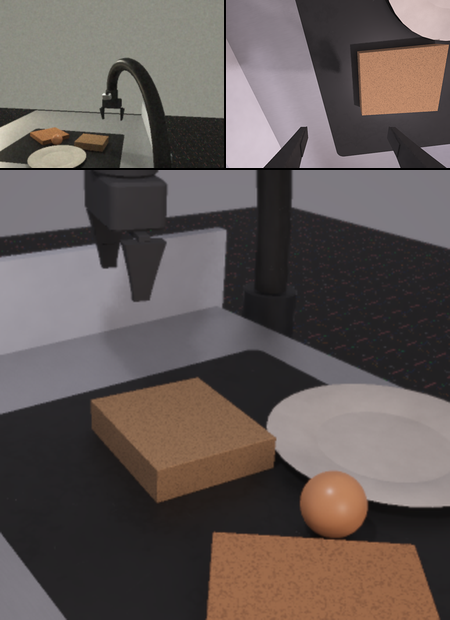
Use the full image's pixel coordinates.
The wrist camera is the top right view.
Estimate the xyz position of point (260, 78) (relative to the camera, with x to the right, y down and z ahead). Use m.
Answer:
(-0.175, -0.013, 0.295)

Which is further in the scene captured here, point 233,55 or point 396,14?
point 233,55

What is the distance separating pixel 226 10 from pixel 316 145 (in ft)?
1.190

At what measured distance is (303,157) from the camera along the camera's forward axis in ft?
1.211

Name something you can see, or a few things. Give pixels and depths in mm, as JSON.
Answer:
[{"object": "box", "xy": [401, 79], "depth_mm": 244}]

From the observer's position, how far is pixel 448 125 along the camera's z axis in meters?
0.313

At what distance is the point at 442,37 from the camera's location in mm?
237

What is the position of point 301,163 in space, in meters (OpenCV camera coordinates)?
(-0.107, 0.232, 0.378)

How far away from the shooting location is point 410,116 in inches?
12.20

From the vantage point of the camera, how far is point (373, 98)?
260mm

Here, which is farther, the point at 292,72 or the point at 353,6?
the point at 292,72

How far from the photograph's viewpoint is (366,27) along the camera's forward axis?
0.250 m

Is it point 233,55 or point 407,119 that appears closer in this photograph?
point 233,55

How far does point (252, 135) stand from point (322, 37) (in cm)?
25.6

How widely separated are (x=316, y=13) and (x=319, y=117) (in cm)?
23.0

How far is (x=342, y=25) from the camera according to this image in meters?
0.251

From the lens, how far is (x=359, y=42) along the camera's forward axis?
0.260 metres

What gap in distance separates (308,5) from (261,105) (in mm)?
252
